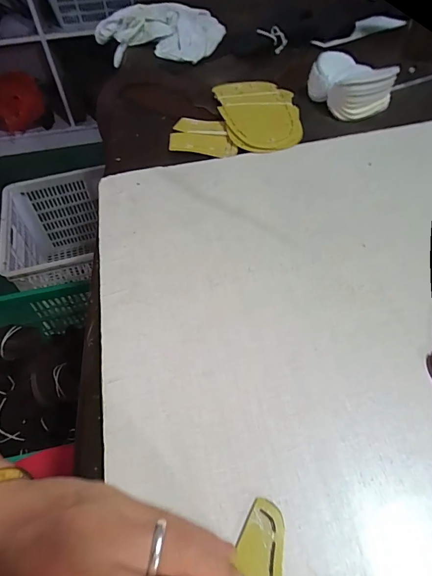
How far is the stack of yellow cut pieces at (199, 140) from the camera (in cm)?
45.3
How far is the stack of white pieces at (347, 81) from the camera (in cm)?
49.6
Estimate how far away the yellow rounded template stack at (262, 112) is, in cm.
48.0
